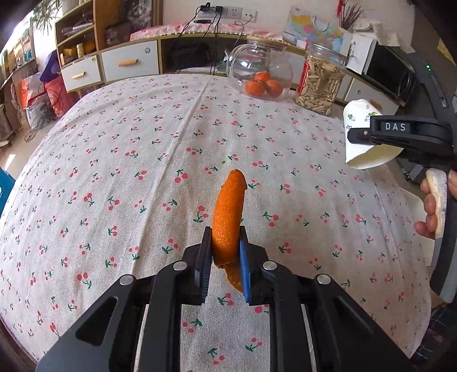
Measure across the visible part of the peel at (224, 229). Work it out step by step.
Physical size ≈ 1.6 cm
Endpoints: (212, 229), (239, 230)
Size in the image = √((239 − 212)² + (230 − 229)²) = 27 px
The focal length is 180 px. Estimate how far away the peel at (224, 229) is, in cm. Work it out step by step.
Depth = focal length × physical size / size in the image = 180 × 1.6 / 27 = 10.7 cm
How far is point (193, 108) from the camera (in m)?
0.26
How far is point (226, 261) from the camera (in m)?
0.10
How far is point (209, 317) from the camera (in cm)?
10.4
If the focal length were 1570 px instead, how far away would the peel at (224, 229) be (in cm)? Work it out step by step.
Depth = focal length × physical size / size in the image = 1570 × 1.6 / 27 = 93.0 cm
